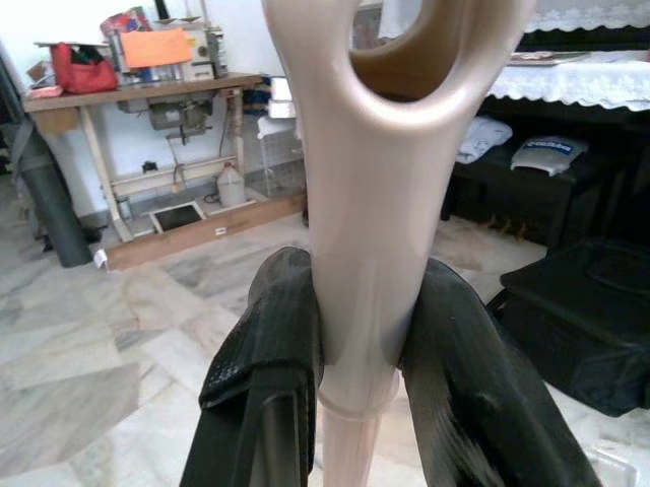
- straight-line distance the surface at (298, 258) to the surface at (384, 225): 28 millimeters
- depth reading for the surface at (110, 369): 1172 millimeters
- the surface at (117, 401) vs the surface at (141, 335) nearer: The surface at (117, 401)
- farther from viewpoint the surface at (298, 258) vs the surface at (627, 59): The surface at (627, 59)
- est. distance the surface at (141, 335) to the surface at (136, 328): 48 millimeters
